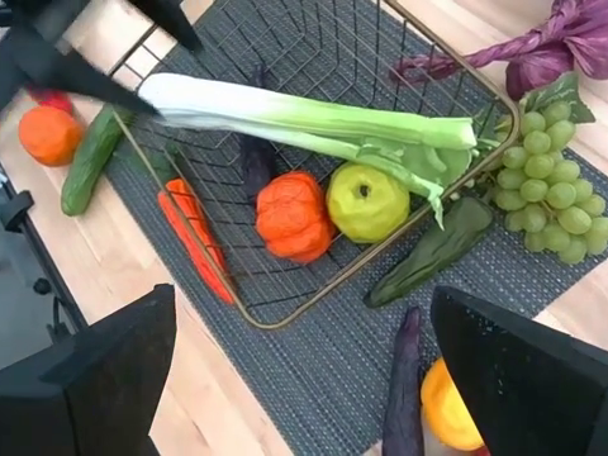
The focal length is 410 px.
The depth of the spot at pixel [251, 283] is 16.7 inches.
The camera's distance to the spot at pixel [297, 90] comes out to 17.5 inches.
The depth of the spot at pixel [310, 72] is 17.4 inches.
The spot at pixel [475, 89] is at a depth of 15.4 inches.
